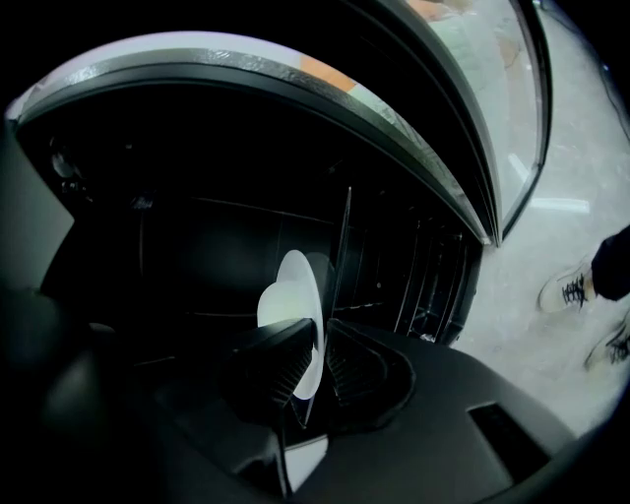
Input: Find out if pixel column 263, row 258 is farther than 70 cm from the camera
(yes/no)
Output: No
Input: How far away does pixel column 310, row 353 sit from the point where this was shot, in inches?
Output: 3.8 in
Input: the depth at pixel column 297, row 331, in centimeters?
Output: 7.9 cm
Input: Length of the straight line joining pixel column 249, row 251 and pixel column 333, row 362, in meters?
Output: 0.257 m
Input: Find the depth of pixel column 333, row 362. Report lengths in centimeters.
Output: 8.5 cm
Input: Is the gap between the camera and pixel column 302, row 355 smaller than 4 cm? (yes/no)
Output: No
